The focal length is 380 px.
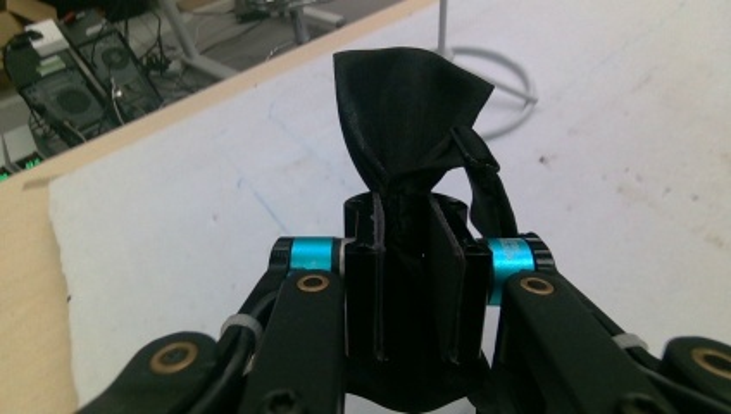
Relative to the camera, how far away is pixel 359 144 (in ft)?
0.341

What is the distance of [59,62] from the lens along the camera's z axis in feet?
3.668

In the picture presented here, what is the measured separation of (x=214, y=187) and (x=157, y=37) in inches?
79.19

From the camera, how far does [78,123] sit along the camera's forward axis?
1175 mm

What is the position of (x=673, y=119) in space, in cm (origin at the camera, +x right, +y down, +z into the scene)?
(22.7, -6.4, 27.4)

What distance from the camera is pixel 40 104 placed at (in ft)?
3.580

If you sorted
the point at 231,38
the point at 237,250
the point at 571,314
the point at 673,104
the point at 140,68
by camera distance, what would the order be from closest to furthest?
the point at 571,314, the point at 237,250, the point at 673,104, the point at 140,68, the point at 231,38

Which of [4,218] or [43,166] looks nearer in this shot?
[4,218]

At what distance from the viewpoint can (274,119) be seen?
0.330 metres

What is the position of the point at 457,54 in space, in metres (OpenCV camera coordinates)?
(0.089, -0.149, 0.363)

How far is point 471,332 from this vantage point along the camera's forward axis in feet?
0.271

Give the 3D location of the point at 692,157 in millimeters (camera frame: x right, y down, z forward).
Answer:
(219, -33, 249)

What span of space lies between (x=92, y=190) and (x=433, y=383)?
32.0 cm

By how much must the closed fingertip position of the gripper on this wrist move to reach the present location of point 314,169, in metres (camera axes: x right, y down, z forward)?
(-0.048, -0.036, 0.170)

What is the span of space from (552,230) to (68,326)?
0.991 ft

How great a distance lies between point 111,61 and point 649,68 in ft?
5.134

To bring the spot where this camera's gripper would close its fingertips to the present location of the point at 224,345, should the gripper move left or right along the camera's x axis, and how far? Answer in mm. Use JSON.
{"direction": "left", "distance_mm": 33}

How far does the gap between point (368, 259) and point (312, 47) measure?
0.417 metres

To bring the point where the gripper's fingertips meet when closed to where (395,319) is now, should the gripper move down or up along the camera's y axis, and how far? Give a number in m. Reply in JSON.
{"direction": "down", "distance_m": 0.020}

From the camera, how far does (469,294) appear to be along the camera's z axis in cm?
8.0

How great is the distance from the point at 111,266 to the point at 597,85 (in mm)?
393

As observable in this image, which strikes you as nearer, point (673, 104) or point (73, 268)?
point (73, 268)

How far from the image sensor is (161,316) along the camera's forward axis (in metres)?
0.219

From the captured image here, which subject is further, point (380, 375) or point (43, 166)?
point (43, 166)

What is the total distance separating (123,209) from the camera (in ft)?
0.920

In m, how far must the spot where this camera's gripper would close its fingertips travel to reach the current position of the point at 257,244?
0.155

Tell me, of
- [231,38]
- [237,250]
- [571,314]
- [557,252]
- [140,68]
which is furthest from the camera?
[231,38]
